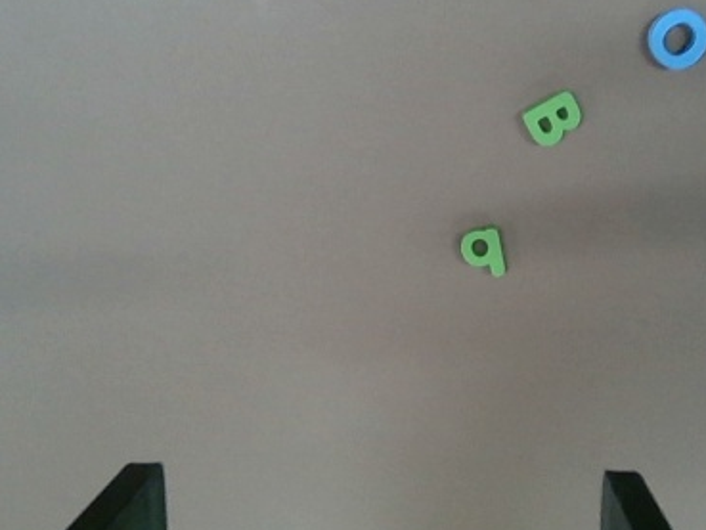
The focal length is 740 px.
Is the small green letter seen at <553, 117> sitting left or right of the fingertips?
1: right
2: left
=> 1
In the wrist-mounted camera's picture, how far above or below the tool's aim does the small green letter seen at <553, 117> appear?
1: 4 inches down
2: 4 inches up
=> 2
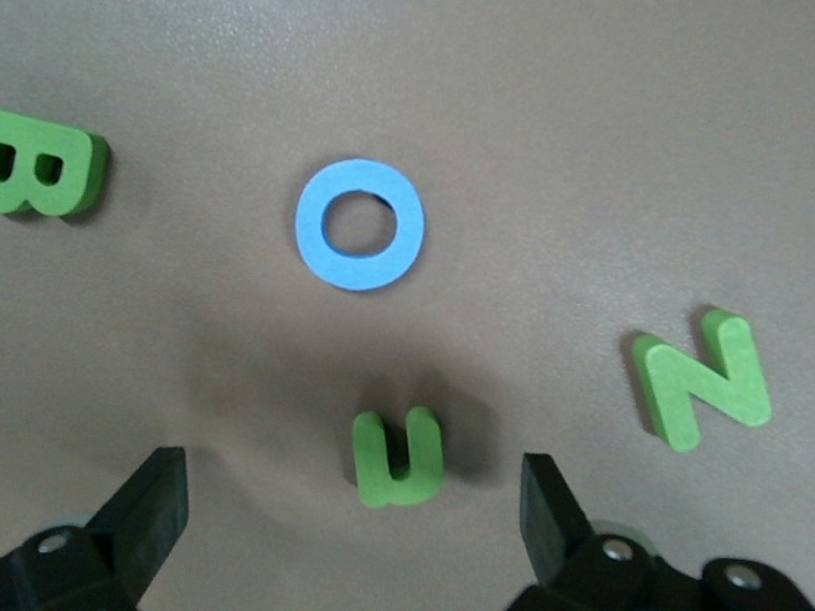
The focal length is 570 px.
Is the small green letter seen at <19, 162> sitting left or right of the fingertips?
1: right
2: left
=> 2
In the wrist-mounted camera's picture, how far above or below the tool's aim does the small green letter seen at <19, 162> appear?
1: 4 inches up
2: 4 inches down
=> 1
